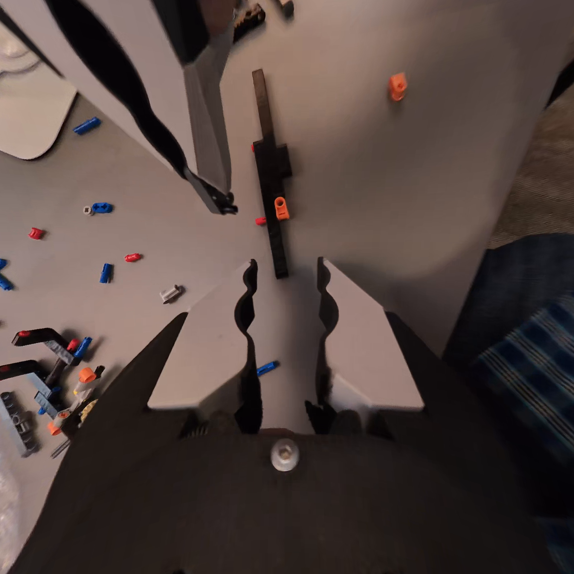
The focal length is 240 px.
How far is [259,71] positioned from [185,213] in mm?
119

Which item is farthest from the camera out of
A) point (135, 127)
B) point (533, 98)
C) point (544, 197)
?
point (544, 197)

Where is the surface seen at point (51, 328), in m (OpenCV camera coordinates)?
(-0.194, 0.034, 0.199)

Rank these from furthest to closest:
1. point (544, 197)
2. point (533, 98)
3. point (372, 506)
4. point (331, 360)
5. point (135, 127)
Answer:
point (544, 197) > point (533, 98) > point (135, 127) > point (331, 360) > point (372, 506)

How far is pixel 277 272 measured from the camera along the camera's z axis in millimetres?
164

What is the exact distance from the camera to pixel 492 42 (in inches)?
6.24

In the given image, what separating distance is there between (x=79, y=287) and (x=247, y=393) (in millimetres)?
203

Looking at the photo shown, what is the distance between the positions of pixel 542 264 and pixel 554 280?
0.043 ft

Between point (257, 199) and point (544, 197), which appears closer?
point (257, 199)

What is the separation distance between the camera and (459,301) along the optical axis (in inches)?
5.83

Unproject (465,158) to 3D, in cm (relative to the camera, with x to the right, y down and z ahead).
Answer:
(11.5, -8.3, 15.5)

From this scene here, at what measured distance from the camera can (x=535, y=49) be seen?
0.153 meters

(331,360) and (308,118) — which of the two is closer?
(331,360)

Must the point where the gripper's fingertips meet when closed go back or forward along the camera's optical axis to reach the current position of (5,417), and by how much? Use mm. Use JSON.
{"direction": "forward", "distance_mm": 37}

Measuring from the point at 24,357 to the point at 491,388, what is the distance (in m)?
0.355

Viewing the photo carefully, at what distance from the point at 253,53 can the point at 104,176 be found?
157 millimetres

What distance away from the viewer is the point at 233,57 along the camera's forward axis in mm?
193

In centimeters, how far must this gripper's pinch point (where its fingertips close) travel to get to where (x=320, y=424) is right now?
10.6

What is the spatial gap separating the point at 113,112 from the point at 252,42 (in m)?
0.160

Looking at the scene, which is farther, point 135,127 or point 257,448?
point 135,127

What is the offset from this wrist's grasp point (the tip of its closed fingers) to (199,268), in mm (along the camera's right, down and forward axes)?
(-66, 1, 30)

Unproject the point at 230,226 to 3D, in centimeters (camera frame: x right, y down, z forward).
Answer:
(-4.2, -4.5, 18.0)

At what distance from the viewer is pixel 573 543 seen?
5.10 inches

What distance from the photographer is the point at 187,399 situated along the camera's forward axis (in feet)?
0.207

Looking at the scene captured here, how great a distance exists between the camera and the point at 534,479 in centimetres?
14.9

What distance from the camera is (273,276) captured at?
17.0 centimetres

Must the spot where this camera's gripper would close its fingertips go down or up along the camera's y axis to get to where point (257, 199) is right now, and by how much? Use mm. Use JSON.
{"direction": "up", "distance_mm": 49}
